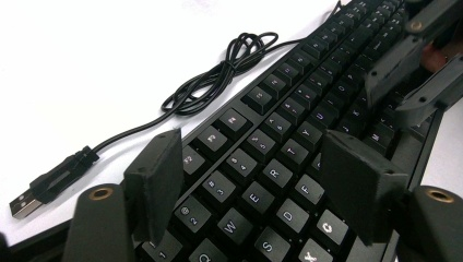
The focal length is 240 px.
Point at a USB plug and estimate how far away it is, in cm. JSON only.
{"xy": [50, 183], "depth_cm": 12.5}
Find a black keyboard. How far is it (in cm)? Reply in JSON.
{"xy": [254, 214], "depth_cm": 12.1}
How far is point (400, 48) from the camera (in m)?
0.135
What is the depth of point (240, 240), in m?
0.111
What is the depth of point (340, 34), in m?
0.223
